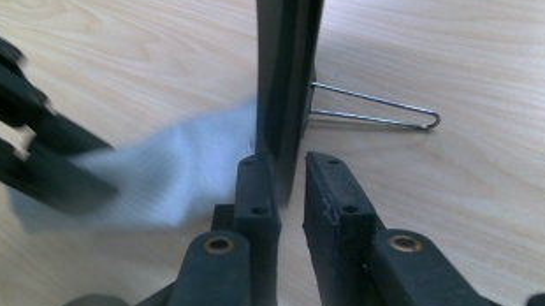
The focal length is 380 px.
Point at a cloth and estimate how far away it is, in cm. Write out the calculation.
Pixel: (171, 173)
Edges: (130, 146), (158, 230)
Apparent size = √((158 - 130)² + (230 - 146)²) = 89 px
Actual size ≈ 3.8 cm
Depth = focal length · actual size / apparent size = 380 · 3.8 / 89 = 16.2 cm
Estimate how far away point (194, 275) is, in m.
0.06
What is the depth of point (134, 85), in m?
0.27
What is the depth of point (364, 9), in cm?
27.5
